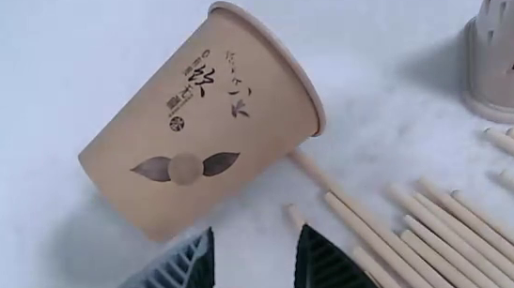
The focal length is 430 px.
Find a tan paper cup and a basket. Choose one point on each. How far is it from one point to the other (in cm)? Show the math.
Tan paper cup: pixel (201, 120), depth ≈ 14.1 cm
Basket: pixel (506, 44), depth ≈ 15.3 cm
Offset in the image plane ≈ 11.2 cm
Depth offset = 15.3 − 14.1 = 1.2 cm
Distance = √(offset in the image plane² + depth offset²) = √(11.2² + 1.2²) = 11.3 cm
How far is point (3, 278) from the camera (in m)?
0.181
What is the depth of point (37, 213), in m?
0.193
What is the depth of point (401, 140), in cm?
18.3
